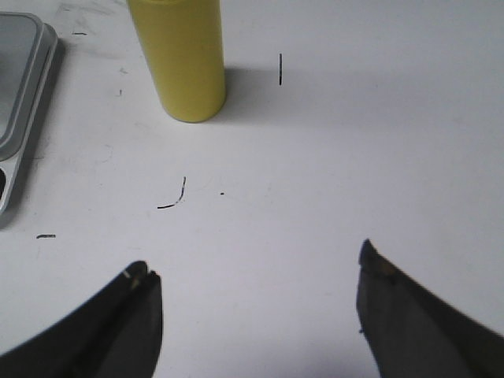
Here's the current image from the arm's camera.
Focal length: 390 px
In which lateral direction, left or right, does the yellow squeeze bottle near (179, 33) sit relative to the gripper?
A: left
B: right
Answer: A
up or down, gripper frame, gripper line to the yellow squeeze bottle near (179, 33), how far
A: 7.1 centimeters down
B: 7.1 centimeters up
Answer: B
